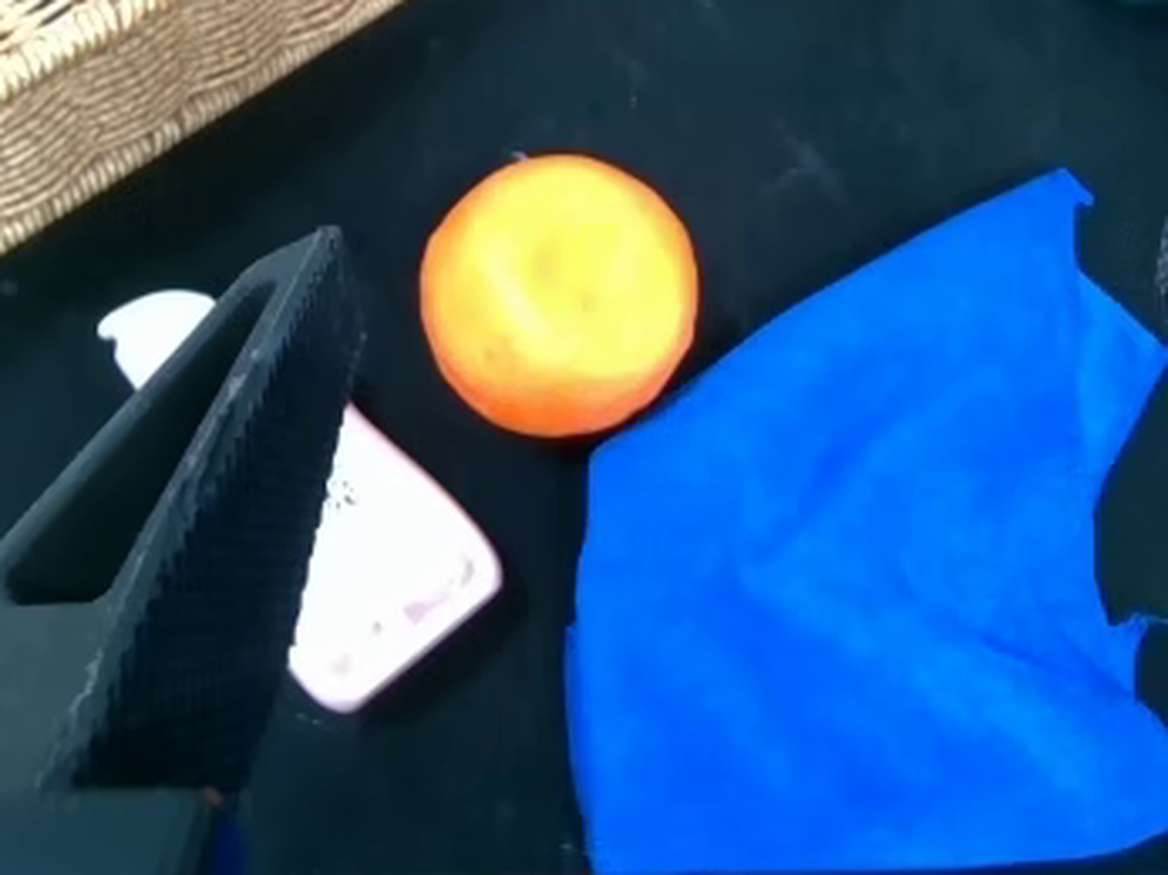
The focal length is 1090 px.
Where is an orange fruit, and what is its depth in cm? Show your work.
Position in the image: (560, 267)
Endpoints: (558, 156), (558, 435)
Span in the image = 435 − 156 = 279 px
Physical span ≈ 7.3 cm
Depth = focal length × physical span ÷ span in the image = 1090 × 7.3 ÷ 279 = 28.5 cm
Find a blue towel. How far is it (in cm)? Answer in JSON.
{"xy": [860, 708], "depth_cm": 26.9}
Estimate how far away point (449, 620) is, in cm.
25.6
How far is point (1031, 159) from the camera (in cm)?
38.8
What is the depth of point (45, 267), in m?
0.291
